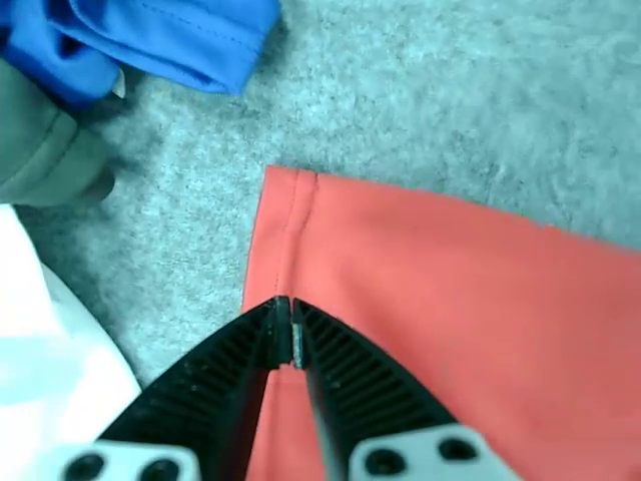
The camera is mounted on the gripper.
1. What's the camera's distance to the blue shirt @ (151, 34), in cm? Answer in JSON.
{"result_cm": 13.1}
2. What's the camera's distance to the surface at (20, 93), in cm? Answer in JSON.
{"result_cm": 12.7}
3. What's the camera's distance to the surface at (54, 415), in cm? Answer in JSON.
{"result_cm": 19.3}
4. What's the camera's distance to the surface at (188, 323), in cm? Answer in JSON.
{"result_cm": 19.3}
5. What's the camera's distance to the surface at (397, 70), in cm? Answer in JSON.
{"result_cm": 15.7}
